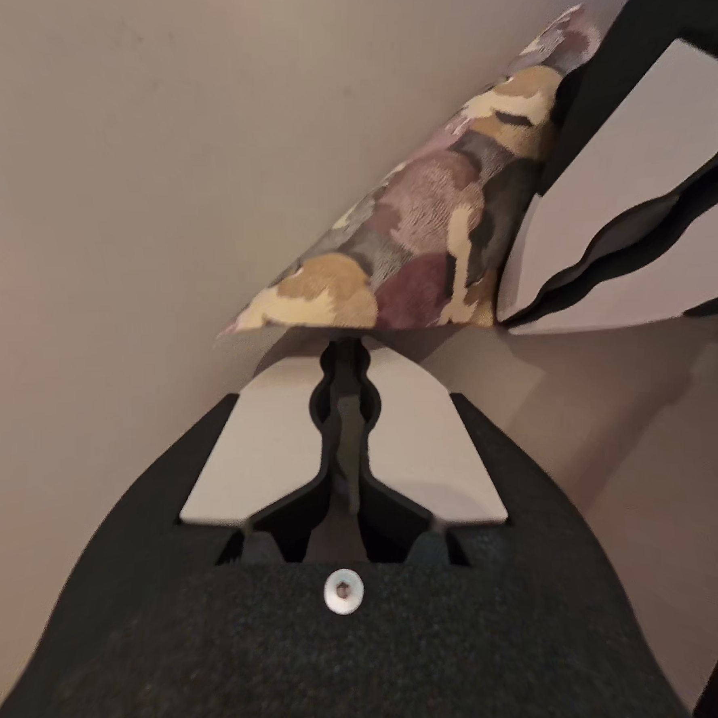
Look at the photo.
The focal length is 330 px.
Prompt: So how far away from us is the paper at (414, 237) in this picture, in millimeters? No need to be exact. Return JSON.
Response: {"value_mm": 107}

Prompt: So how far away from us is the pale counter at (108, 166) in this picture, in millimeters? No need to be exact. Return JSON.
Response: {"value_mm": 146}

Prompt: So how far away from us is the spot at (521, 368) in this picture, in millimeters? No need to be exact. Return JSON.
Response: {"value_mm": 155}

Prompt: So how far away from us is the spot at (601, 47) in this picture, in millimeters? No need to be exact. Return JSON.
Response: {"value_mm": 87}

